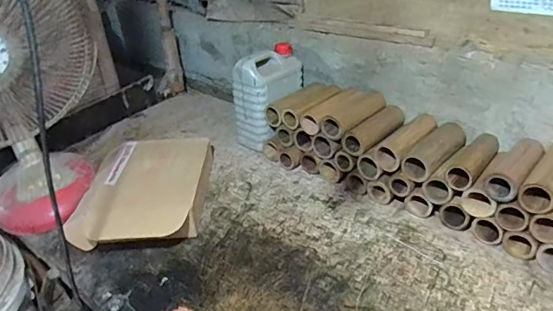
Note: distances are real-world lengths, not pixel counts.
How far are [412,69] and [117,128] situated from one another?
83.0 cm

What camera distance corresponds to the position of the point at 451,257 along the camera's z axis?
2.562 ft

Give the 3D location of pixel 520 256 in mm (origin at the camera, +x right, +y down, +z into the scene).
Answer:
(428, 177, 766)

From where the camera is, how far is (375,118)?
3.144ft

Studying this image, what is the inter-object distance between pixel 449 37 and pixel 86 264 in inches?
34.17

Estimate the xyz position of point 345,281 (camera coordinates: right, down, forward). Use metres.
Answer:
(0.116, 0.213, 0.746)

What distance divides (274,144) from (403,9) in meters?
0.428

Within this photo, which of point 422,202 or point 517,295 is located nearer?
point 517,295

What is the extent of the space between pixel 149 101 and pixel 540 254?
110.3 centimetres

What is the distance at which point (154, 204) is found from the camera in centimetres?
84.2

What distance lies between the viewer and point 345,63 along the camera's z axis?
1053 mm

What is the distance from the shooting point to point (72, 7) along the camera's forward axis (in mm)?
804

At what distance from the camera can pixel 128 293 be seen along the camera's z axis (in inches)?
30.23

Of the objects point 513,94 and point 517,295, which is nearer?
point 517,295

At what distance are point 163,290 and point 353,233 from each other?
1.182 ft

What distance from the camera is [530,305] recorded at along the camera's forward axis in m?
0.684

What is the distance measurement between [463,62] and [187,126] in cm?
75.6

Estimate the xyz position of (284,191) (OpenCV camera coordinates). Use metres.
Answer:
(0.018, 0.079, 0.973)

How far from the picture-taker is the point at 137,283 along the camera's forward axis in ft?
2.578

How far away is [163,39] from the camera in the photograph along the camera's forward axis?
1.352 metres

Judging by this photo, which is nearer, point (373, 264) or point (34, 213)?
point (373, 264)

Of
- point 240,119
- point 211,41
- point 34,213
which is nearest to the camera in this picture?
point 34,213

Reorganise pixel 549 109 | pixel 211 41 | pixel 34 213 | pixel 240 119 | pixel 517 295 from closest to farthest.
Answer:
1. pixel 517 295
2. pixel 549 109
3. pixel 34 213
4. pixel 240 119
5. pixel 211 41
